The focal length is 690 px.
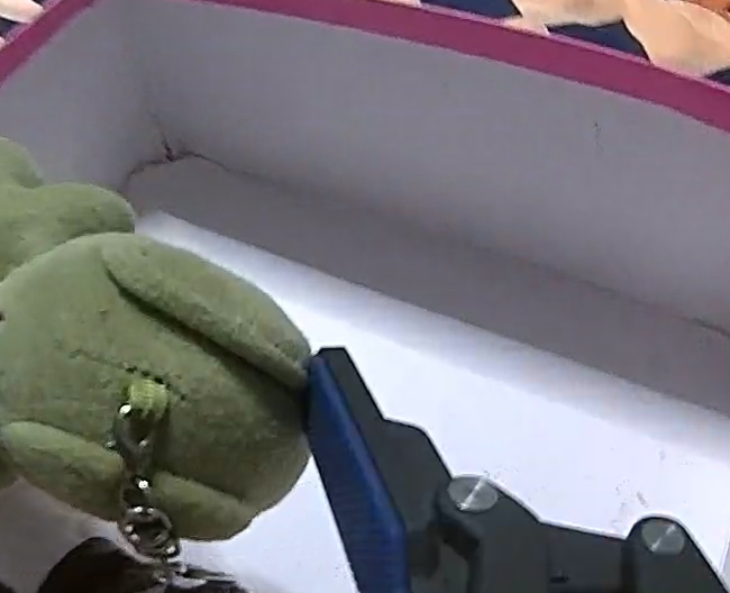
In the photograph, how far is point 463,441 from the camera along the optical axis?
23.3 centimetres

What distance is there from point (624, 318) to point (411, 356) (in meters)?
0.087

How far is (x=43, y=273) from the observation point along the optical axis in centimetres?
10.7

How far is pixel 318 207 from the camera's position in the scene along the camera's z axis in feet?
0.943

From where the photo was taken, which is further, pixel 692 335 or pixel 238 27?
pixel 692 335

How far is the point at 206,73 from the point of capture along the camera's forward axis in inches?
10.07

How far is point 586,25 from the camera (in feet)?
1.199

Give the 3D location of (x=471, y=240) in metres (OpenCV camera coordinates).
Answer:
(0.042, -0.021, 0.271)

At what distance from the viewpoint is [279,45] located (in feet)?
0.758

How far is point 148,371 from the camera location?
0.334 feet

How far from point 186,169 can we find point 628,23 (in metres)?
0.272

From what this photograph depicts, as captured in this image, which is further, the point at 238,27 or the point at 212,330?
the point at 238,27

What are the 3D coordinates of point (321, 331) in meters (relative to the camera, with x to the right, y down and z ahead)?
(-0.016, 0.013, 0.256)

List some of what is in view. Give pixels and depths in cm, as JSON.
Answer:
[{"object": "box", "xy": [509, 57], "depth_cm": 20.2}, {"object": "plush", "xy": [149, 373], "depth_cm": 10.2}, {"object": "metal clasp", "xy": [144, 496], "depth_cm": 10.0}]

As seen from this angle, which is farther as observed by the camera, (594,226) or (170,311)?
(594,226)

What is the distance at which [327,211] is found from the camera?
28.7 centimetres

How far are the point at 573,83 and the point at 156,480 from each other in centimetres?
16.5

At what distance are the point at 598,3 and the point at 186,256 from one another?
0.361 meters
